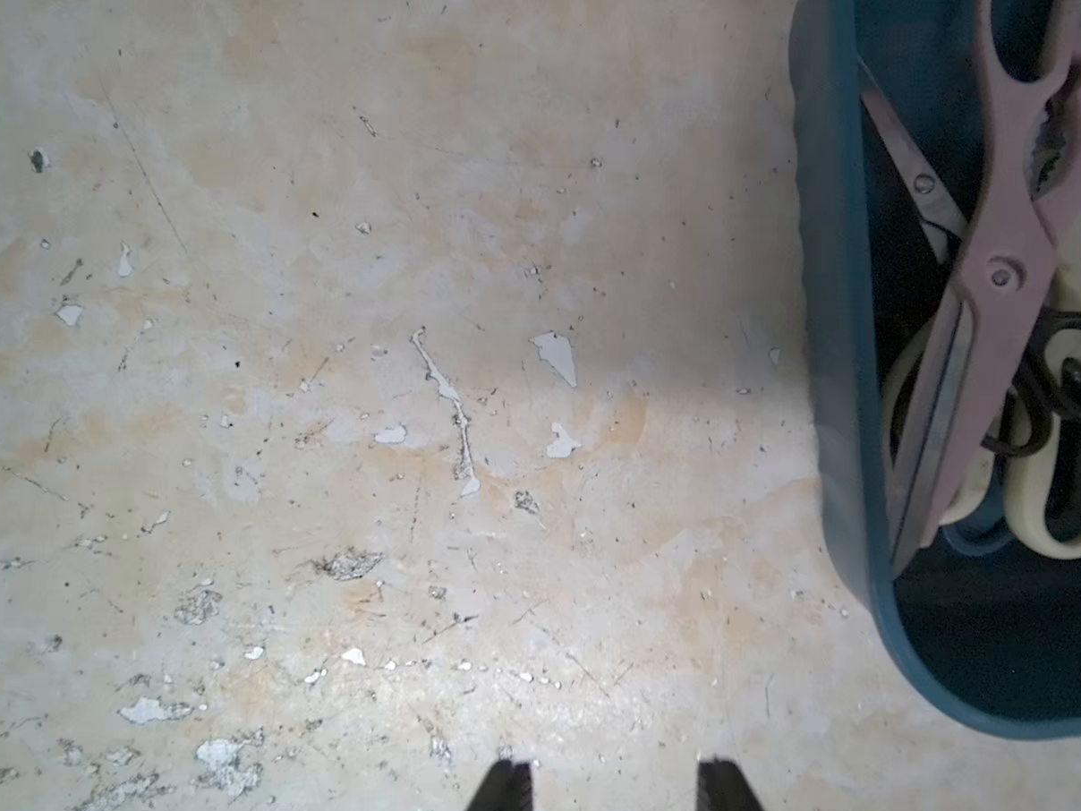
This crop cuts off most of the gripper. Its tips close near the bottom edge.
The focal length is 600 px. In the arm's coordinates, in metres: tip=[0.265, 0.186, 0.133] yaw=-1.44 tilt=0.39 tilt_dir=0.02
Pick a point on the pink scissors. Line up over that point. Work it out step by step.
Pink scissors: at (1004, 269)
Where the gripper would land: (588, 576)
Offset right in the image: about 0.119 m
Offset up in the image: about 0.095 m
Image right, in the arm's axes = (cos(yaw), sin(yaw)) = (cos(-1.44), sin(-1.44)) = (0.130, -0.991)
Image up, in the arm's axes = (-sin(yaw), cos(yaw)) = (0.991, 0.130)
Move = offset right * image right + offset up * image up = 0.119 * (0.130, -0.991) + 0.095 * (0.991, 0.130) = (0.110, -0.106) m
Goal = tip + move = (0.265, 0.186) + (0.110, -0.106) = (0.375, 0.080) m
Distance to move = sqrt(0.110^2 + (-0.106)^2) = 0.153 m
Lined up before moving (within 0.02 m)? 0.153 >= 0.02, so no
